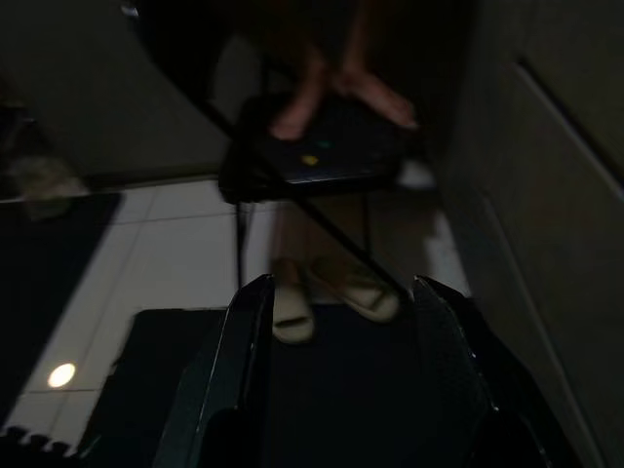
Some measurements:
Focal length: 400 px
(1) Let me know the depth of the spot at (551, 154).
Solution: 44 centimetres
(2) What distance separates the spot at (393, 313) from the camera?
Solution: 85 centimetres
(3) How far is the spot at (610, 214) from where the picture was taken?
Solution: 36 centimetres
(4) ok so the spot at (507, 38) and the spot at (364, 175), which one is further away from the camera in this shot
Solution: the spot at (364, 175)
